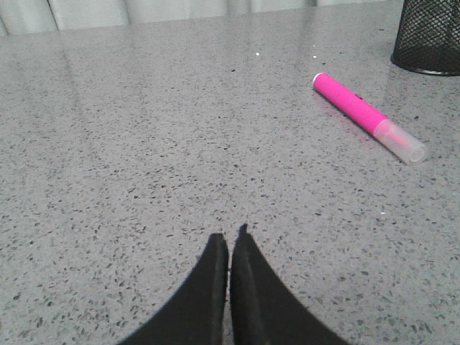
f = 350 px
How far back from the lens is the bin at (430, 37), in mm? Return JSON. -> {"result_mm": 343}
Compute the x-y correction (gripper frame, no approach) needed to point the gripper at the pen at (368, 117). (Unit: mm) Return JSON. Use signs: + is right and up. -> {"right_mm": 103, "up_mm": 9}
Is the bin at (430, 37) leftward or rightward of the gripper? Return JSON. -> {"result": "right"}
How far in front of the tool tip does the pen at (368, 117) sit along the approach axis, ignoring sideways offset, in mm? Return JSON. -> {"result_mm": 154}
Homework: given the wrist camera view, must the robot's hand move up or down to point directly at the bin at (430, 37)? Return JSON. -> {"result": "up"}
